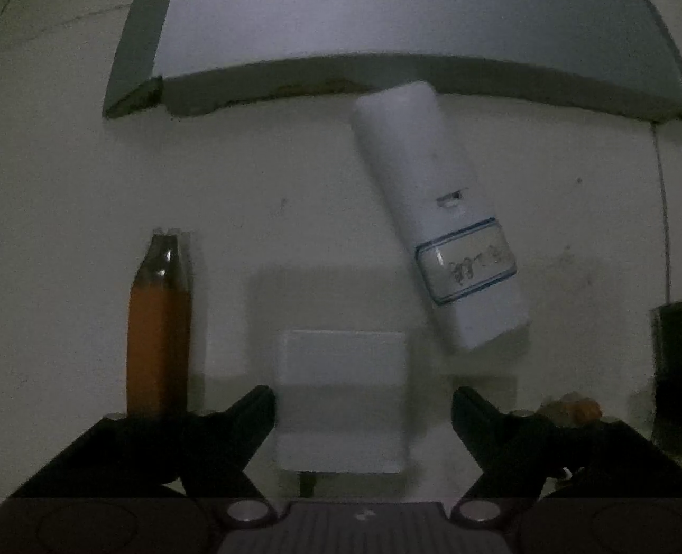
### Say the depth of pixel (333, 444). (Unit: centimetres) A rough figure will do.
15 centimetres.

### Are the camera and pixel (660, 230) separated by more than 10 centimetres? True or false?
True.

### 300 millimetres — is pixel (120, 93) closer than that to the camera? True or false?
True.

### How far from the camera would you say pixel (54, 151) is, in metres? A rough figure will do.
0.19 metres.

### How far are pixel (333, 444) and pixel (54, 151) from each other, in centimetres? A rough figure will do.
23 centimetres.

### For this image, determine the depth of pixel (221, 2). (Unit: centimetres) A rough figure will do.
17 centimetres.

